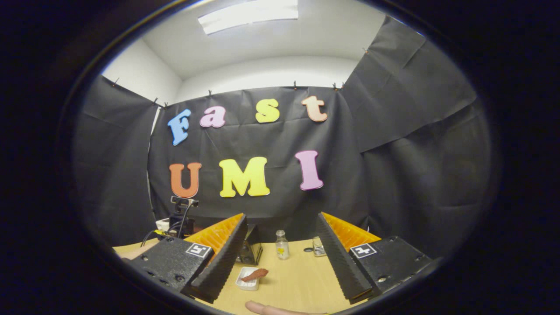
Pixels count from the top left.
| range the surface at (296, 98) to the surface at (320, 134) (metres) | 0.448 |
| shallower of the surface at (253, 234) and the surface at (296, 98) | surface at (253, 234) |
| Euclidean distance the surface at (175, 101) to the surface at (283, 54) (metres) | 2.015 |
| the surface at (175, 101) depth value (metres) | 1.578 |
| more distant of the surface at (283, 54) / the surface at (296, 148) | surface at (283, 54) |
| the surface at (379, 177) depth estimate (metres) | 0.757 |
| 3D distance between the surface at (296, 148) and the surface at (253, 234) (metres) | 0.705 |
